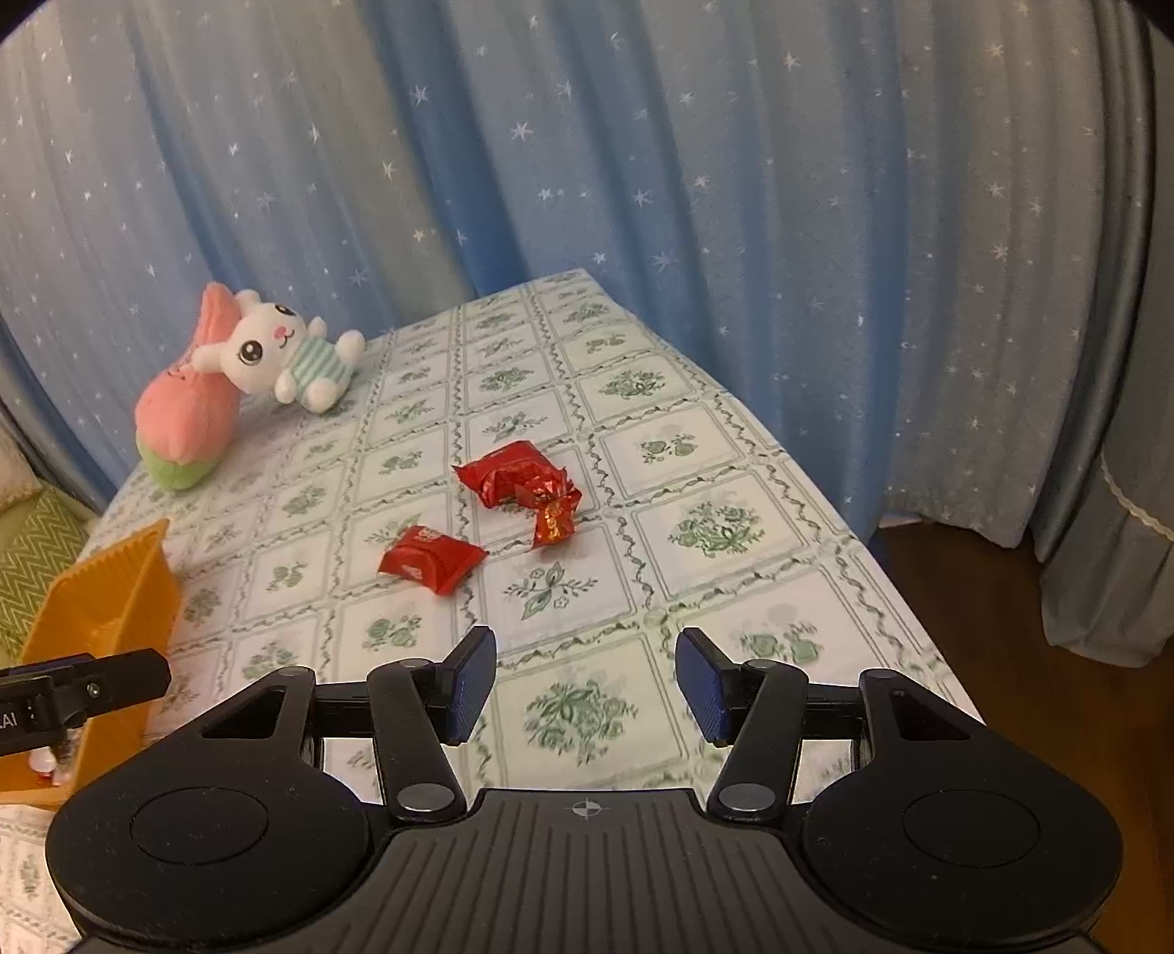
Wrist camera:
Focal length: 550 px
Would the orange tray seen at x=116, y=601 need to be nudged right or left to be horizontally centred in the image? right
The orange tray seen at x=116, y=601 is the destination. Which way should the red candy seen at x=430, y=558 be pushed: left or right? left
Does the red candy seen at x=430, y=558 have a width smaller than 0.9 inches? no
